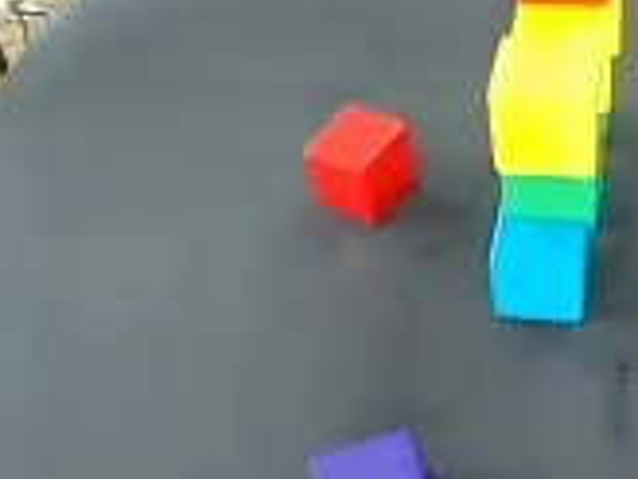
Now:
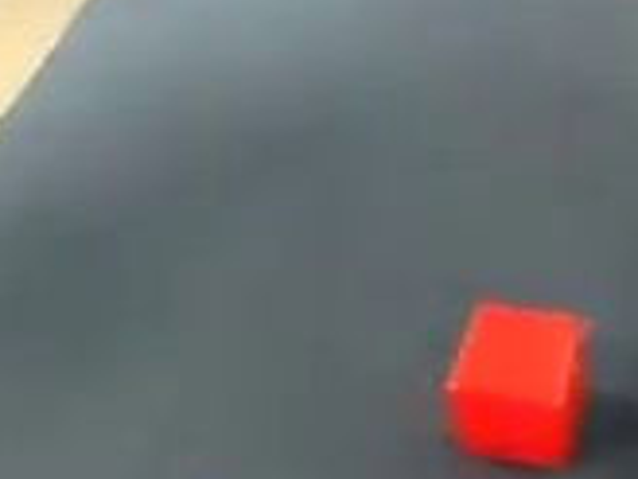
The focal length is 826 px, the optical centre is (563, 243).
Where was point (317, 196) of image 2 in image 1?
[307, 34]
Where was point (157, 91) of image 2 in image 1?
out of view
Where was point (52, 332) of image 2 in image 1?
[106, 106]
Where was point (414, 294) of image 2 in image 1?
[340, 106]
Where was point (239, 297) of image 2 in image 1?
[230, 95]
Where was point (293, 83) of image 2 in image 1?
out of view
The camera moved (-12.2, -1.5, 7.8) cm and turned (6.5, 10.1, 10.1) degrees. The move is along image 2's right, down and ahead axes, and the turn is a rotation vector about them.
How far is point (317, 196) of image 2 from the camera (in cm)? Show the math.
Match in image 1: (307, 34)
Lens distortion: too large to triangulate
Depth ~ 30.9 cm
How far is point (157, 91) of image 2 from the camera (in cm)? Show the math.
Match in image 1: out of view, so can't triangulate
Depth ~ 37.9 cm
